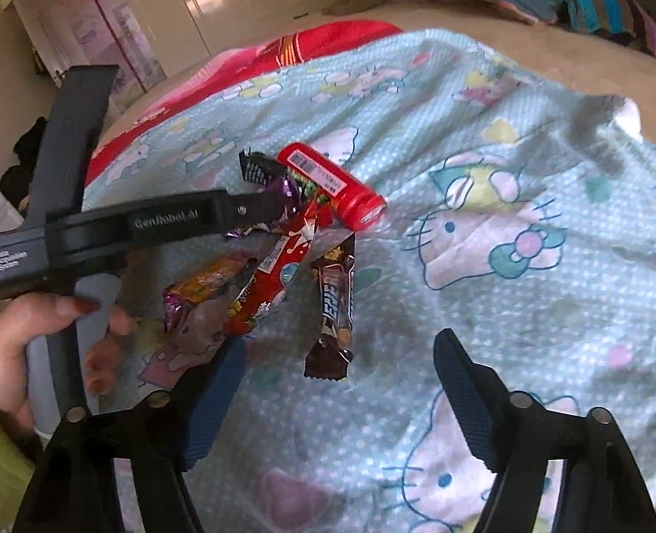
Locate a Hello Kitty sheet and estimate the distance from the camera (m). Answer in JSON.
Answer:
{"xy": [512, 153], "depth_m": 0.194}

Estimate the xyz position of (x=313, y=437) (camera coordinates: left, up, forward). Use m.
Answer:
(0.007, -0.079, 0.128)

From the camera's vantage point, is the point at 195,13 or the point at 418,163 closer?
the point at 418,163

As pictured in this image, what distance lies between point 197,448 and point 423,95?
34.8 centimetres

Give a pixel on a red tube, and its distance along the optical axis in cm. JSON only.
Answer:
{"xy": [331, 186], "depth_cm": 21.0}

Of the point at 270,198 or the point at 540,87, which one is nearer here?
the point at 270,198

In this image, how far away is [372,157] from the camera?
243 millimetres

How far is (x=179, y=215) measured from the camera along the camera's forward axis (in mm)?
118

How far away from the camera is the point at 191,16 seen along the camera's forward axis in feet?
5.407

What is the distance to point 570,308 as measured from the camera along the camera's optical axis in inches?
5.01

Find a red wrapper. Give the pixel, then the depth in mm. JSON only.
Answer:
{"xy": [275, 279], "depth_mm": 178}

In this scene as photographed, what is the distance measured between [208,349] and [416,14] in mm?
1117

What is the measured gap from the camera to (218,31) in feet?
6.013

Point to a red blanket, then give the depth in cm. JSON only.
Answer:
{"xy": [215, 77], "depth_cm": 61.8}

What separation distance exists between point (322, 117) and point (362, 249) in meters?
0.200

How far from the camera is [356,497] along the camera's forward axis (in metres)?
0.111

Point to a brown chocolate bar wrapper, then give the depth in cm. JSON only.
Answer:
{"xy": [336, 314], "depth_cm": 14.7}

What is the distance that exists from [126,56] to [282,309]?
3.693 meters

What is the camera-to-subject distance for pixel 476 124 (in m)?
0.220

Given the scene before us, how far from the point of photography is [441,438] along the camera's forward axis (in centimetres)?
11.1

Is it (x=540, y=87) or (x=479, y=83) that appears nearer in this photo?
(x=540, y=87)

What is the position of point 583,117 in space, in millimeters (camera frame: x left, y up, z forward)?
(-229, 134, 183)
